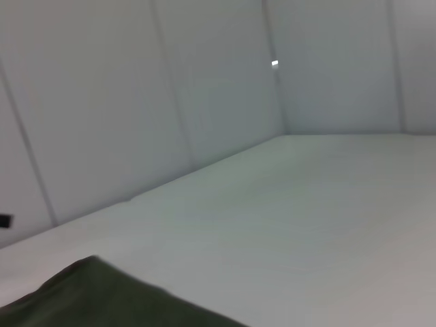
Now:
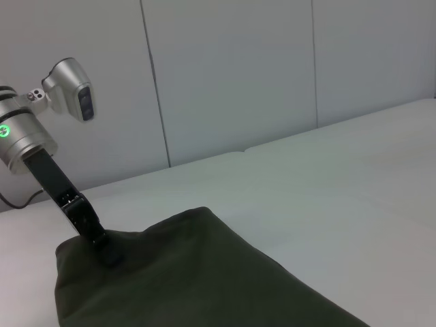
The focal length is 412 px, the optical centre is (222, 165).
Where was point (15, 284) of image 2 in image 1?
out of view
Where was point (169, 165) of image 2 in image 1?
[54, 225]
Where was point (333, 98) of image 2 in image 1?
[204, 142]
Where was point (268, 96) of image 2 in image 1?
[144, 147]
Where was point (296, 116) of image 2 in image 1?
[173, 162]
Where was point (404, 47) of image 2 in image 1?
[255, 94]
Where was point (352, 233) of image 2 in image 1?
[222, 252]
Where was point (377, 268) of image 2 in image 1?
[241, 275]
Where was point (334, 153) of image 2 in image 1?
[208, 190]
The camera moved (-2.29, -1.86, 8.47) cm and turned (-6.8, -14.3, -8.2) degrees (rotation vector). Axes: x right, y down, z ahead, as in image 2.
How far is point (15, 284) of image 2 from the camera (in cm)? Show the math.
In image 1: out of view, so can't triangulate
Depth by eye: about 49.7 cm
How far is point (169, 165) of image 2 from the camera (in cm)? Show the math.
In image 1: (54, 225)
Lens distortion: small
Corrected for the turn = (54, 225) rotated by (6.8, 14.3, 8.2) degrees = (163, 158)
Disparity in y = 158 - 165 = -7 px, too small to triangulate
Depth by eye: about 86.8 cm
